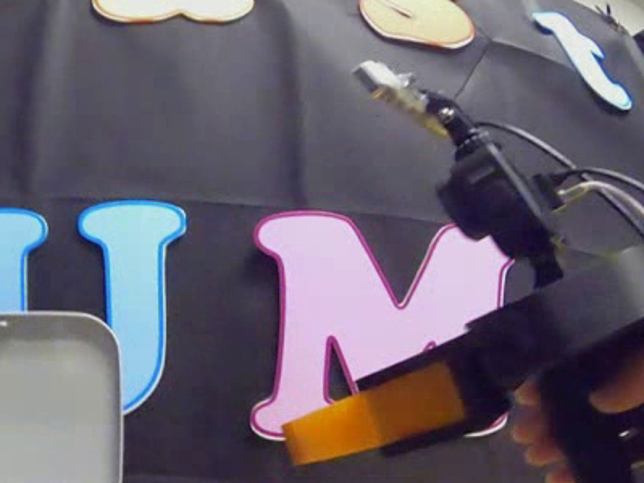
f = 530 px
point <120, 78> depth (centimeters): 65.8
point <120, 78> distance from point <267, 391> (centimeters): 51.9
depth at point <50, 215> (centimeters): 59.0
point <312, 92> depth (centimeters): 71.3
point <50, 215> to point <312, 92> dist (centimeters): 40.4
